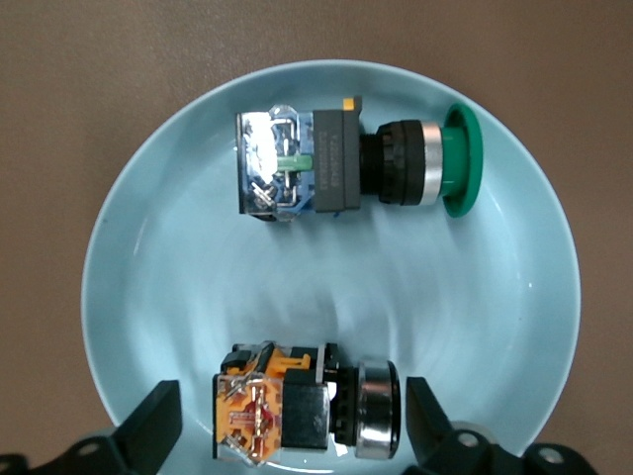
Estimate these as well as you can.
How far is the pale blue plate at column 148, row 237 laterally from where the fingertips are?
Left 5.7 centimetres

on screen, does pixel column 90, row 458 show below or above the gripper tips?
Below

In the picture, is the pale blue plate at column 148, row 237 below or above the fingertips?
Above

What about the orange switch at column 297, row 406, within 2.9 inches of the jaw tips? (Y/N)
Y

